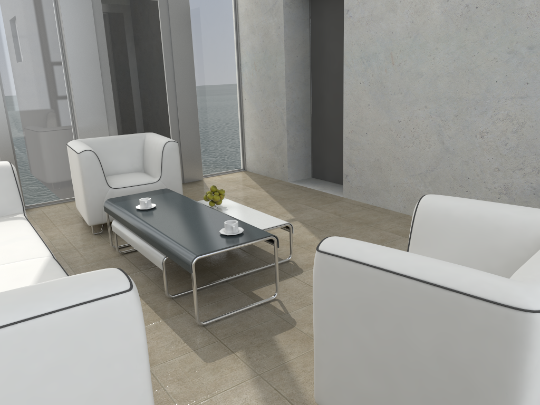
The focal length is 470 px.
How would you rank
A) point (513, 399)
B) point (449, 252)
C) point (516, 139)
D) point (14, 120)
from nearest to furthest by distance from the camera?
point (513, 399)
point (449, 252)
point (516, 139)
point (14, 120)

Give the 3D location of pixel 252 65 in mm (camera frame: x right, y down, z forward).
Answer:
(-202, -1614, 5515)

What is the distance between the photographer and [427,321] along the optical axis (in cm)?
126

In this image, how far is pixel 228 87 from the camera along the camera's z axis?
5.73 meters

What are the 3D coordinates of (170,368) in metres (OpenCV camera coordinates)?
(-0.44, 0.73, 2.05)

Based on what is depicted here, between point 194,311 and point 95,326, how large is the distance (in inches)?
52.0

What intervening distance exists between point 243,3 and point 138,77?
5.02 ft

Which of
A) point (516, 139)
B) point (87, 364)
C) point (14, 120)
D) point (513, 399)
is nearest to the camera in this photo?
point (513, 399)

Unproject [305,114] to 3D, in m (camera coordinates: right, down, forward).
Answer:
(0.41, -1.00, 5.32)

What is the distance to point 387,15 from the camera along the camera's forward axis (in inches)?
150

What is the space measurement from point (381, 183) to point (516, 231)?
2535mm

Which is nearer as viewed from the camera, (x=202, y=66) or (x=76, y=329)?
(x=76, y=329)

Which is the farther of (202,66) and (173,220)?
(202,66)

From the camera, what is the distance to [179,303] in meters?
2.63

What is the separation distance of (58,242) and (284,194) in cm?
220

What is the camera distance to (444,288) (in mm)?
1207

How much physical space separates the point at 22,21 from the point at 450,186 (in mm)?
4080

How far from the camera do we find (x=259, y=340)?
7.34 feet

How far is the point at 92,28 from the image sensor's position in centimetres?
460

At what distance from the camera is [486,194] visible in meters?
3.40

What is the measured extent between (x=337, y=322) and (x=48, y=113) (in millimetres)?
4153

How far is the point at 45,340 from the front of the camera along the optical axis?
1.17 m
